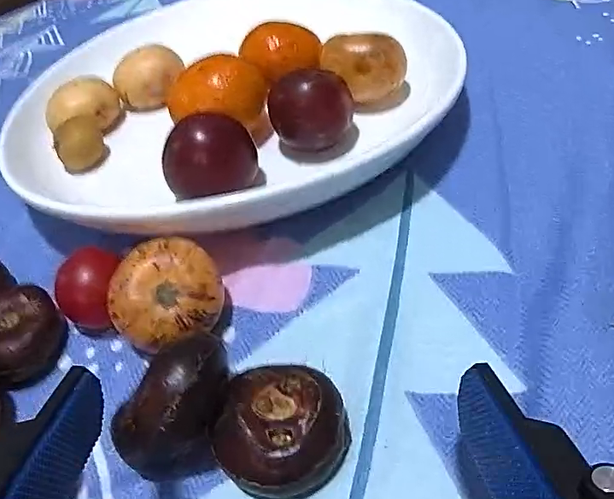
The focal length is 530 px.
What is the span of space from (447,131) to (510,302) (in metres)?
0.11

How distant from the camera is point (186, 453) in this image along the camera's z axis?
0.14 meters

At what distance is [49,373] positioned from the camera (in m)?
0.18

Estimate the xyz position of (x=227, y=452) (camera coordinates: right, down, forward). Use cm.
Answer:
(-2.1, 5.6, 13.5)

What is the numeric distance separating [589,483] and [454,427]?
8.1 cm

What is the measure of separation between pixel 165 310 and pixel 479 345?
0.10 m

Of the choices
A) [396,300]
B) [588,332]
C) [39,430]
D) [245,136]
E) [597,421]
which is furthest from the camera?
[245,136]

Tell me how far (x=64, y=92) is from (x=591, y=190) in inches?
10.97

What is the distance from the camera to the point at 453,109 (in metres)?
0.27

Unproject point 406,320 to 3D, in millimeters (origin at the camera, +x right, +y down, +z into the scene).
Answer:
(35, 25, 181)

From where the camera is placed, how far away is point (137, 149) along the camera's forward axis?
26.9cm

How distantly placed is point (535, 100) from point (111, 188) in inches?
9.10

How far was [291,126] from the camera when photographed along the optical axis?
22.3 centimetres

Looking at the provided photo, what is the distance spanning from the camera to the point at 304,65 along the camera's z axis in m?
0.26

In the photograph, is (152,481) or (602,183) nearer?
(152,481)

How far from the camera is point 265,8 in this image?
35.0cm

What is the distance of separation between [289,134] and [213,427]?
0.434ft

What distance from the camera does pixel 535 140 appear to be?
0.793 ft

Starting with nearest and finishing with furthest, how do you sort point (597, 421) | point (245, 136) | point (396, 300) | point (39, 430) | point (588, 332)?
point (39, 430)
point (597, 421)
point (588, 332)
point (396, 300)
point (245, 136)

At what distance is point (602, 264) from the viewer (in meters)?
0.18

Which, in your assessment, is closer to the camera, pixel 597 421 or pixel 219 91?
pixel 597 421

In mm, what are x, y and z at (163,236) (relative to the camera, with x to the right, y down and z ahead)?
(-54, -5, 194)

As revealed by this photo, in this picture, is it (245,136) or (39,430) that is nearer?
(39,430)
